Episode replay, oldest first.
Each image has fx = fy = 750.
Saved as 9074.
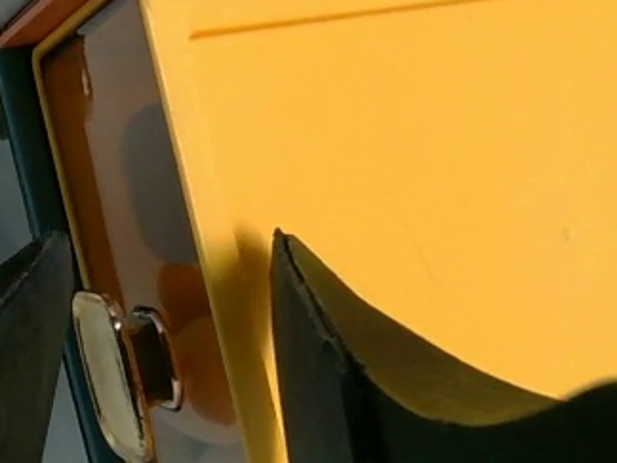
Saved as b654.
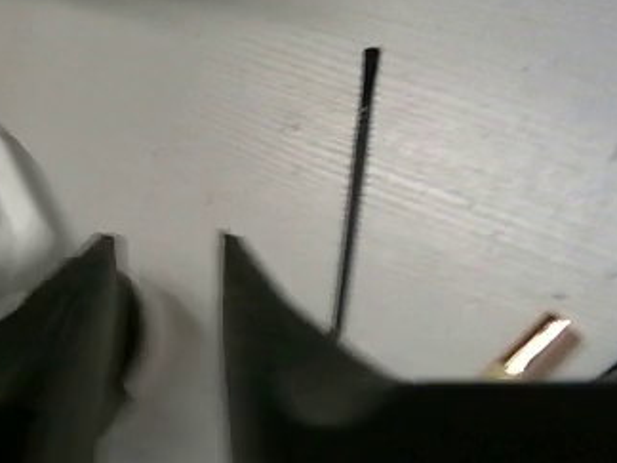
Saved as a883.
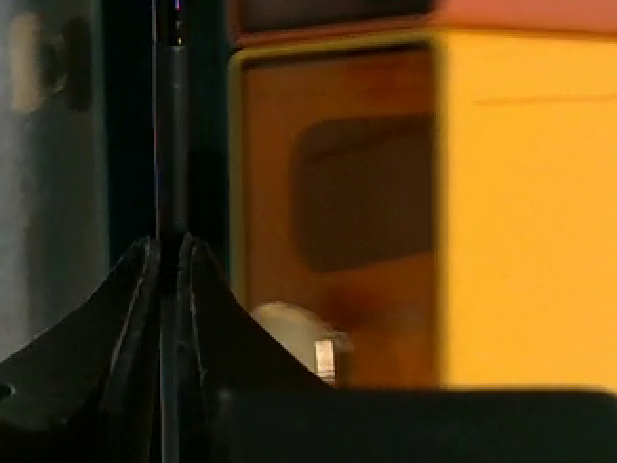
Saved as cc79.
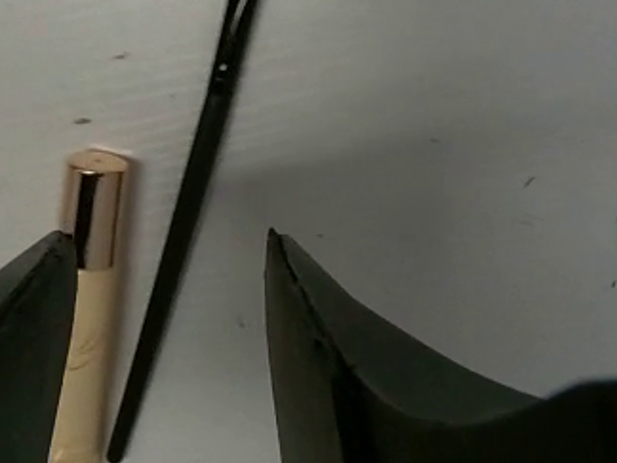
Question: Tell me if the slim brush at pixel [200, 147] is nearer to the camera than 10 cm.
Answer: no

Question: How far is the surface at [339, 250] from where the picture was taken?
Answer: about 21.1 cm

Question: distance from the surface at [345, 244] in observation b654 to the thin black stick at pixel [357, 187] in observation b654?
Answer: about 2.7 cm

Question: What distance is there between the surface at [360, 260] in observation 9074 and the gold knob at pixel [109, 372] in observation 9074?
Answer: about 5.8 cm

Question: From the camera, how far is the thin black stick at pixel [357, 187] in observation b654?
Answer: about 35.8 cm

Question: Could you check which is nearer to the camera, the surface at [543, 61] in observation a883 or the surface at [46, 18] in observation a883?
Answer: the surface at [543, 61] in observation a883

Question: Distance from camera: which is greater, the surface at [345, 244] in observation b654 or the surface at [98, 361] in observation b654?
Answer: the surface at [345, 244] in observation b654

